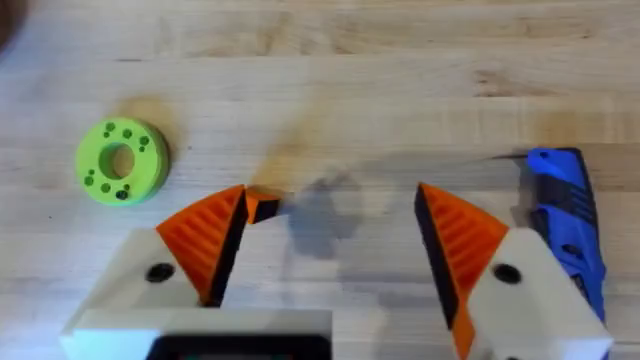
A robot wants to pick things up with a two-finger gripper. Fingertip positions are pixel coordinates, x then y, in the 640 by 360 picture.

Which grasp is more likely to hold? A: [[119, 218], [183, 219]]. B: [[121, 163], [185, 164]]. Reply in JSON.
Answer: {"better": "B", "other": "misses"}

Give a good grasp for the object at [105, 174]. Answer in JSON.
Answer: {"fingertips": [[77, 184], [129, 163]]}

